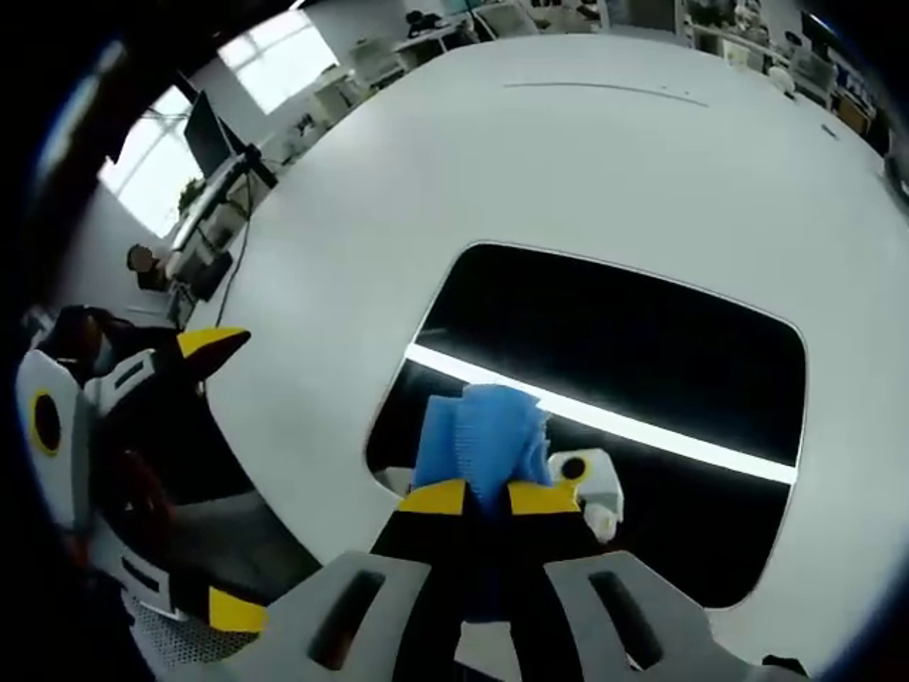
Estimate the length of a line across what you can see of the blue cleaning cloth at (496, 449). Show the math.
True size ≈ 5.3 cm
Opposite edges: (420, 436), (545, 459)
Size in the image = √((545 - 420)² + (459 - 436)²) = 127 px
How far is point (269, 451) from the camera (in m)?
0.190
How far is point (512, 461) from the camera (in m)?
0.110
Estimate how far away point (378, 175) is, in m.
0.297
